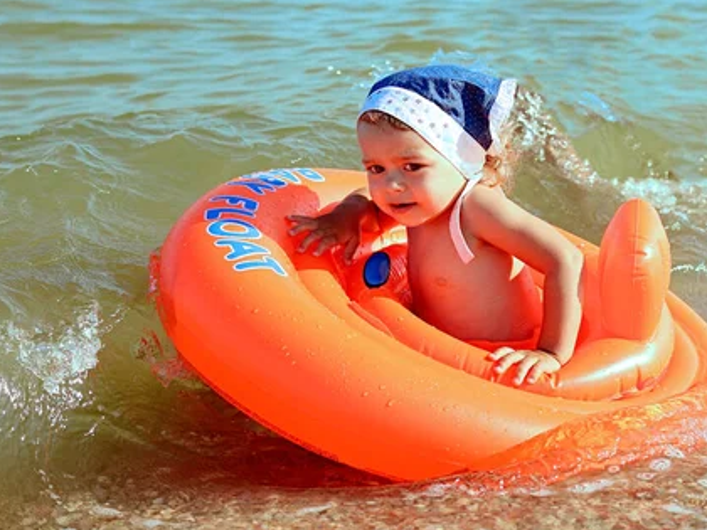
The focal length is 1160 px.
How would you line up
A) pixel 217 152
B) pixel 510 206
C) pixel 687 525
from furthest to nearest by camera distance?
pixel 217 152
pixel 510 206
pixel 687 525

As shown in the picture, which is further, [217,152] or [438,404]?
[217,152]

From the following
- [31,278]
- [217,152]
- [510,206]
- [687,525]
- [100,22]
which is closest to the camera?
[687,525]

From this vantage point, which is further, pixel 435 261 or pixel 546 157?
pixel 546 157

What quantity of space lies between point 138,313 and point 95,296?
22 cm

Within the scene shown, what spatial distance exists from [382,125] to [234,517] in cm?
120

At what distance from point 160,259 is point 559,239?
1.34 meters

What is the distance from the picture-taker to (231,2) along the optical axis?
9.29m

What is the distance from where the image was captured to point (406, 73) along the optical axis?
3475 mm

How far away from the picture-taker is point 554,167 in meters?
6.66

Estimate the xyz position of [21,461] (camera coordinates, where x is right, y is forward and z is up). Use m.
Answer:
(-1.02, 3.55, -0.60)

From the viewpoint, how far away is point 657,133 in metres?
7.43

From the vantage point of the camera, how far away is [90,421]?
379cm

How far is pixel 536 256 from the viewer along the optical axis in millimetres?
3445

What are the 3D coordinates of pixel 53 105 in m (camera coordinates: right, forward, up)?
(-1.77, 6.84, 0.94)

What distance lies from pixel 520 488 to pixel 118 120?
410 centimetres

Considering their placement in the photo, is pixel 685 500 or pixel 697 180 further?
pixel 697 180

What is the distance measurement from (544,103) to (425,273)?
4116mm

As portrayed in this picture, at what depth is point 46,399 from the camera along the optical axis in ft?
12.5

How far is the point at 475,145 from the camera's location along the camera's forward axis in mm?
3510

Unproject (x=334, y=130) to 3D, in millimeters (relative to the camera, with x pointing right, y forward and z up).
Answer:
(-111, 6676, 772)

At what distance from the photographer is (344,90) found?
7394 millimetres

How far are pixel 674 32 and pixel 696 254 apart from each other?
13.9ft
